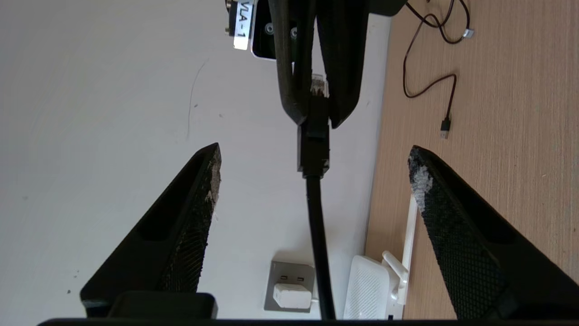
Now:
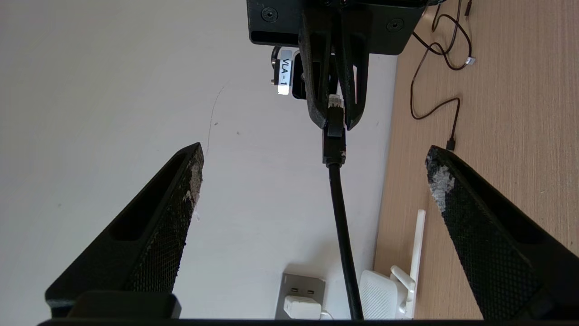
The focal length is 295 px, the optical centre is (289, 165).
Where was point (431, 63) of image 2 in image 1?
[426, 37]
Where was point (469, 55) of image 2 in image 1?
[467, 27]
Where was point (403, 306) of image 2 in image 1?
[395, 292]
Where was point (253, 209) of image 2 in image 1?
[238, 196]
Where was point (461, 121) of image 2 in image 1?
[457, 99]
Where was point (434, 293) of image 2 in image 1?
[427, 280]
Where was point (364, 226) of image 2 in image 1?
[355, 210]
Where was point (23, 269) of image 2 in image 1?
out of view
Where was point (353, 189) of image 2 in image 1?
[343, 172]
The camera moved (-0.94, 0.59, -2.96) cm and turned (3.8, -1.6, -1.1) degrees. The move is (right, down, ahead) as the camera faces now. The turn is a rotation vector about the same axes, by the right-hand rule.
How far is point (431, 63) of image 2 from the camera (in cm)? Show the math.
Match in image 1: (426, 37)
Lens distortion: small
With the camera's turn undone = (426, 37) rotated by (-3.8, 1.6, 1.1) degrees = (435, 61)
Parallax in x = 435 - 431 = 4 px, too small to triangulate
Depth ~ 55.2 cm
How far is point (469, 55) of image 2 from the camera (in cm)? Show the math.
Match in image 1: (467, 27)
Lens distortion: small
With the camera's turn undone = (467, 27) rotated by (-3.8, 1.6, 1.1) degrees = (476, 51)
Parallax in x = 476 - 469 = 7 px, too small to triangulate
Depth ~ 45.7 cm
